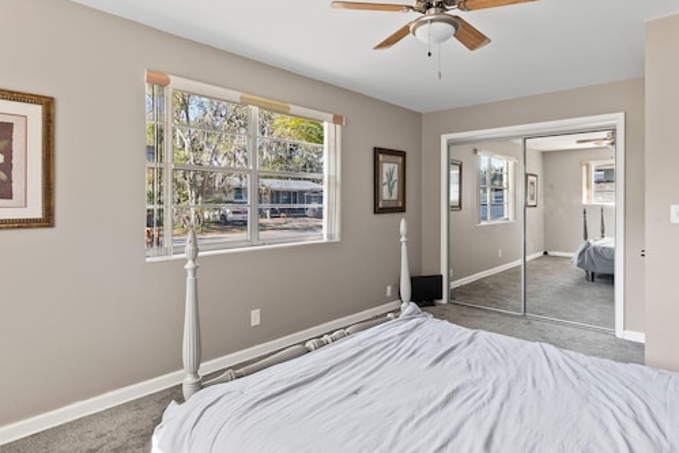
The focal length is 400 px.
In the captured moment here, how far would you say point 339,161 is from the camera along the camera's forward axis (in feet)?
13.1

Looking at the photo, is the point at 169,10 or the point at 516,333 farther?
the point at 516,333

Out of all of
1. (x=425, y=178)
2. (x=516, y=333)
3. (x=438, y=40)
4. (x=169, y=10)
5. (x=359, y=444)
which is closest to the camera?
(x=359, y=444)

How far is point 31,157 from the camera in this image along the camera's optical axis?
90.7 inches

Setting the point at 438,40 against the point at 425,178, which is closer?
the point at 438,40

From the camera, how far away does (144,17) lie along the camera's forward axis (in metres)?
2.58

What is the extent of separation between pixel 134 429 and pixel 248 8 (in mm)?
2540

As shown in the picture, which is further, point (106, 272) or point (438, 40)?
point (106, 272)

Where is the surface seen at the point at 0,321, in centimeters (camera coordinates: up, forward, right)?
(-50, 226, -178)

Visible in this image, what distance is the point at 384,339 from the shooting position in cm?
191

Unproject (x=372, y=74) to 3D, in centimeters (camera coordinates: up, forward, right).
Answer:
(138, 358, 30)

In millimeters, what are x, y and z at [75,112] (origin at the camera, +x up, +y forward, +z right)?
(677, 2443, -1546)

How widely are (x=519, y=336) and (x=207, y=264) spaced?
284 cm

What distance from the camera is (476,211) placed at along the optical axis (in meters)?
4.87

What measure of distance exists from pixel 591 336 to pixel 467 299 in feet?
4.64

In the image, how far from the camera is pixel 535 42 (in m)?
2.82

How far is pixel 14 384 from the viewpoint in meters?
2.32

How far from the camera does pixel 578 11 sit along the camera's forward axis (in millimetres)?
2358

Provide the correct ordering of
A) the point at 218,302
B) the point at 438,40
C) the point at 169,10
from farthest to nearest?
the point at 218,302 → the point at 169,10 → the point at 438,40

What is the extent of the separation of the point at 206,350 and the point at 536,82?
3.74 meters

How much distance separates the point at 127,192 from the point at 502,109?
3.80m

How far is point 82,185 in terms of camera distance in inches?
98.0

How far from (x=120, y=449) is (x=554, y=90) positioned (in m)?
4.56
